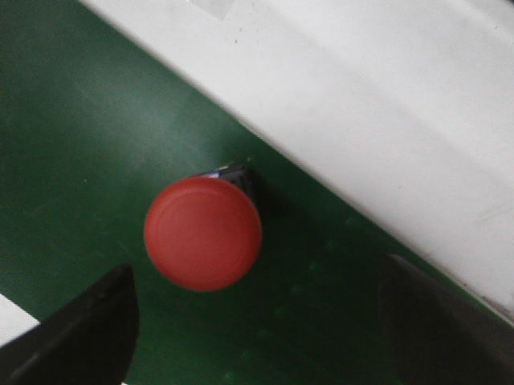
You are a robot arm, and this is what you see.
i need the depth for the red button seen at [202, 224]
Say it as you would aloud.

Five inches.

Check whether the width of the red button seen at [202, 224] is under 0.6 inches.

No.

